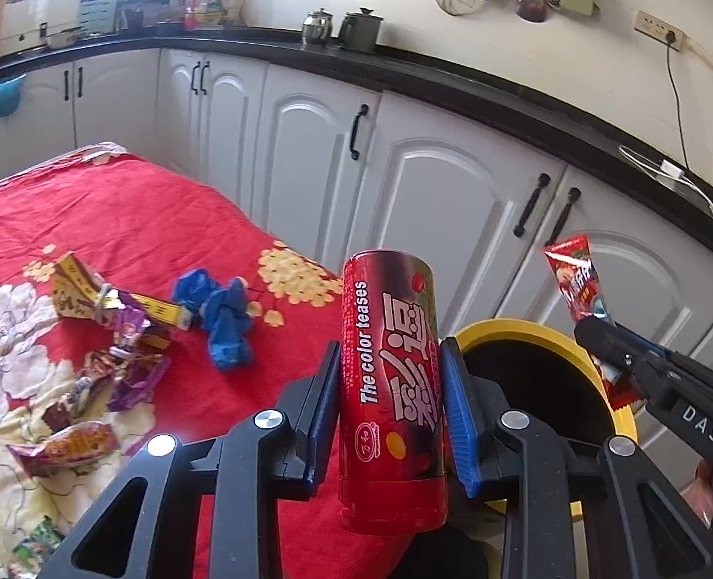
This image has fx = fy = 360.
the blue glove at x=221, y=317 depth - 0.262 meters.
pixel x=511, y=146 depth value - 0.544 meters.
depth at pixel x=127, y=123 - 1.240 meters.
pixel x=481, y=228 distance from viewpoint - 0.648 meters.
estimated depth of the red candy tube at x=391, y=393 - 0.098 meters.
